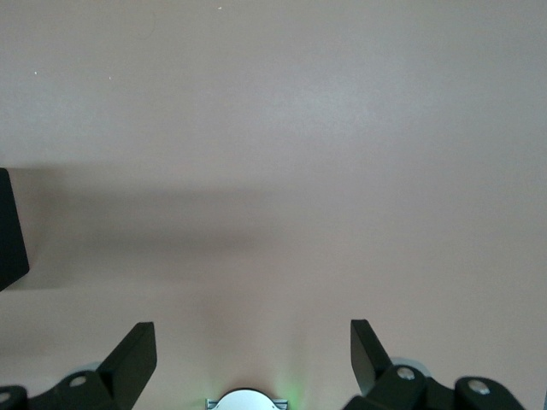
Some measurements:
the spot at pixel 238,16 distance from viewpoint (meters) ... 0.586
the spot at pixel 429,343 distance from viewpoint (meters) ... 0.715
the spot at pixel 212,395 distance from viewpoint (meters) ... 0.749
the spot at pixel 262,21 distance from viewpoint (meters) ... 0.587
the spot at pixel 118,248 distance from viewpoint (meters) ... 0.679
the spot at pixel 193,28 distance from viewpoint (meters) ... 0.591
